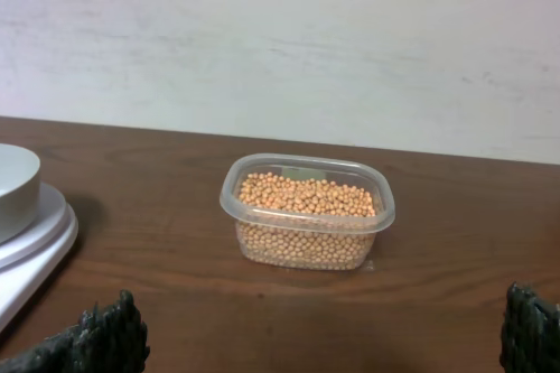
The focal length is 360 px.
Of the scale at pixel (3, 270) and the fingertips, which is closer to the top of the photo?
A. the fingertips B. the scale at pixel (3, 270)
B
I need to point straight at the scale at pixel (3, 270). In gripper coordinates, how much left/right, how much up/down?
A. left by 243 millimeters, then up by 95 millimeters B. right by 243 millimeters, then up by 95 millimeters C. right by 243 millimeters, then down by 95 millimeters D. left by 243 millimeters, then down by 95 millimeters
D
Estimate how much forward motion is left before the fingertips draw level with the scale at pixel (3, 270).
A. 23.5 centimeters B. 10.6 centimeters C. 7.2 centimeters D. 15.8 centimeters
D
